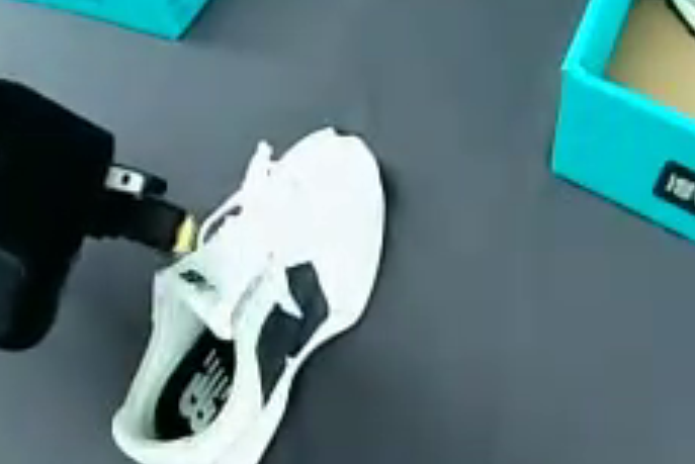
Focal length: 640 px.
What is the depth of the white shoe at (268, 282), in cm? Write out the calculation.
True size ≈ 28.1 cm
Edge pixels: (143, 462), (363, 146)
Apparent size = √((363 − 143)² + (462 − 146)²) = 385 px
Depth = focal length × true size ÷ apparent size = 640 × 28.1 ÷ 385 = 46.7 cm
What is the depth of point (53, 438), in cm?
53.6
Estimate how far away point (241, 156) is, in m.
0.56
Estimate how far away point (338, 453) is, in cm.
46.3
